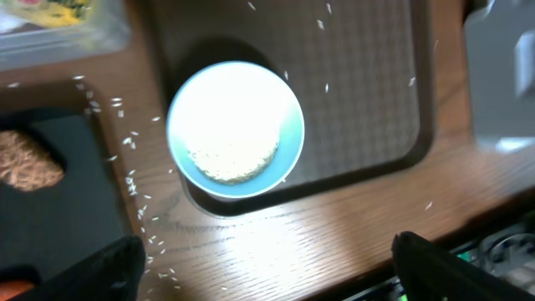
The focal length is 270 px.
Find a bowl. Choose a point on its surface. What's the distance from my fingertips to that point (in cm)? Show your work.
Where the fingertips would meet: pixel (266, 246), depth ~ 9.5 cm
Bowl: pixel (232, 86), depth ~ 25.0 cm
Ahead = object depth - fingertip depth = 25.0 - 9.5 = 15.5 cm
Right of the fingertips ~ -3.3 cm
Down from the fingertips ~ -9.3 cm
Straight-line distance = sqrt(ahead**2 + right**2 + down**2) = sqrt(15.5**2 + (-3.3)**2 + (-9.3)**2) = 18.4 cm
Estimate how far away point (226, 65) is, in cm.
22.7
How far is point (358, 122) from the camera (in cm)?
31.4
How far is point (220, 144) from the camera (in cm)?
26.8
